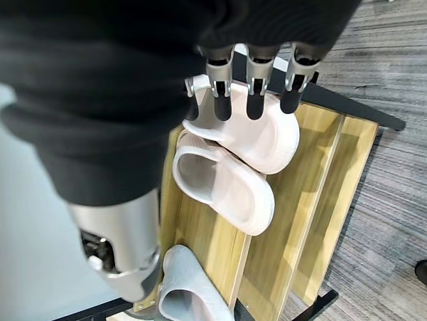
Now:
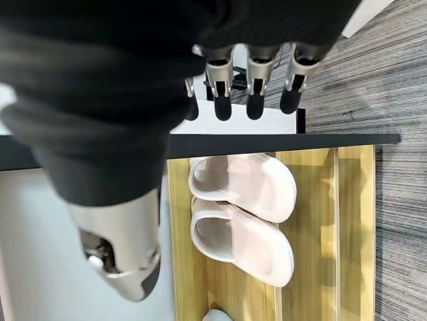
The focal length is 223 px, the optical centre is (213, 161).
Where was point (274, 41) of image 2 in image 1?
on the gripper
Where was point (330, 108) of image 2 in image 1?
[345, 78]
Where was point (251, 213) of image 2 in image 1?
[242, 159]
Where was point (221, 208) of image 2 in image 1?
[210, 148]
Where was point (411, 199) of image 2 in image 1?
[391, 188]
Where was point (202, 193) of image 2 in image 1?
[193, 127]
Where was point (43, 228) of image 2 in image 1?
hidden
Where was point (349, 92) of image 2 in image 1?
[370, 64]
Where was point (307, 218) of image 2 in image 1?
[291, 181]
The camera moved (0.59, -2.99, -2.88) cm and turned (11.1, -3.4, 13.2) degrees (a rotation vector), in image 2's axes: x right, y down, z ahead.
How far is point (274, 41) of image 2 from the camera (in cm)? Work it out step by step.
Match in image 1: it moves with the camera, so can't triangulate
Depth by eye ≈ 6.7 cm
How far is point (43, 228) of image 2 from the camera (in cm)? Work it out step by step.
Match in image 1: hidden, so can't triangulate
Depth by eye ≈ 34.4 cm
